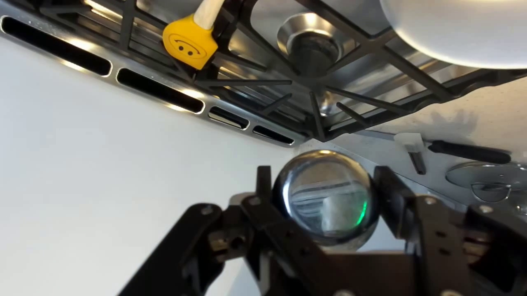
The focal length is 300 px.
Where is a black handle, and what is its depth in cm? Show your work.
Location: (472, 152)
Edges: (429, 145), (510, 158)
Size in the image = sqrt((510 - 429)**2 + (158 - 145)**2) = 82 px
True size ~ 14.7 cm
Depth = focal length * true size / size in the image = 300 * 14.7 / 82 = 53.8 cm
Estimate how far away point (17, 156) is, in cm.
46.9
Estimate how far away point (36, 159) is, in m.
0.478
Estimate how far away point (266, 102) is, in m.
0.540
